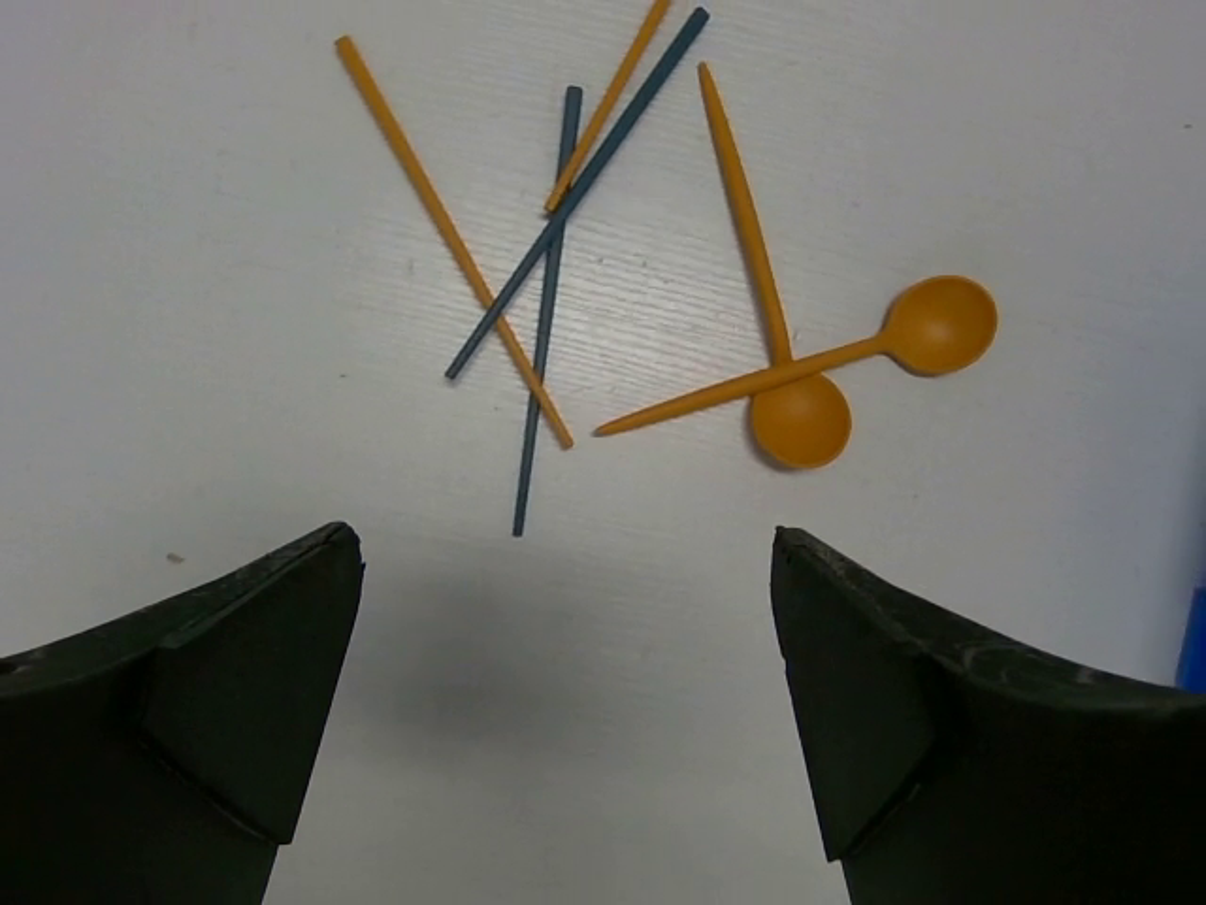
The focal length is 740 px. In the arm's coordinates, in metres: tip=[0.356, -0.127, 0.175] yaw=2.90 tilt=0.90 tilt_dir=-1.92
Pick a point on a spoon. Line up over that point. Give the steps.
Spoon: at (939, 329)
Spot straight below the gripper: (526, 502)
Error right in the image ≈ 0.175 m
Error up in the image ≈ 0.075 m
Image right, in the arm's axes = (cos(yaw), sin(yaw)) = (cos(2.90), sin(2.90)) = (-0.971, 0.239)
Image up, in the arm's axes = (-sin(yaw), cos(yaw)) = (-0.239, -0.971)
Move = error right · image right + error up · image up = 0.175 · (-0.971, 0.239) + 0.075 · (-0.239, -0.971) = (-0.188, -0.031) m
Target = tip + move = (0.356, -0.127) + (-0.188, -0.031) = (0.168, -0.158) m
Length of the move = √((-0.188)² + (-0.031)²) = 0.191 m
Lined up already (within 0.02 m)? 0.191 ≥ 0.02, so no
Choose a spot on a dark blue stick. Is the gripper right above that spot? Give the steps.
Dark blue stick: at (688, 32)
Spot straight below the gripper: (526, 502)
Error right in the image ≈ 0.065 m
Error up in the image ≈ 0.197 m
Image right, in the arm's axes = (cos(yaw), sin(yaw)) = (cos(2.90), sin(2.90)) = (-0.971, 0.239)
Image up, in the arm's axes = (-sin(yaw), cos(yaw)) = (-0.239, -0.971)
Move = error right · image right + error up · image up = 0.065 · (-0.971, 0.239) + 0.197 · (-0.239, -0.971) = (-0.110, -0.176) m
Target = tip + move = (0.356, -0.127) + (-0.110, -0.176) = (0.246, -0.303) m
Length of the move = √((-0.110)² + (-0.176)²) = 0.208 m
Lined up (within 0.02 m)? 0.208 ≥ 0.02, so no
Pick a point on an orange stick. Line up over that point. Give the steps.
Orange stick: at (345, 46)
Spot straight below the gripper: (526, 502)
Error right in the image ≈ -0.074 m
Error up in the image ≈ 0.184 m
Image right, in the arm's axes = (cos(yaw), sin(yaw)) = (cos(2.90), sin(2.90)) = (-0.971, 0.239)
Image up, in the arm's axes = (-sin(yaw), cos(yaw)) = (-0.239, -0.971)
Move = error right · image right + error up · image up = -0.074 · (-0.971, 0.239) + 0.184 · (-0.239, -0.971) = (0.028, -0.196) m
Target = tip + move = (0.356, -0.127) + (0.028, -0.196) = (0.384, -0.323) m
Length of the move = √(0.028² + (-0.196)²) = 0.198 m
Lined up already (within 0.02 m)? 0.198 ≥ 0.02, so no
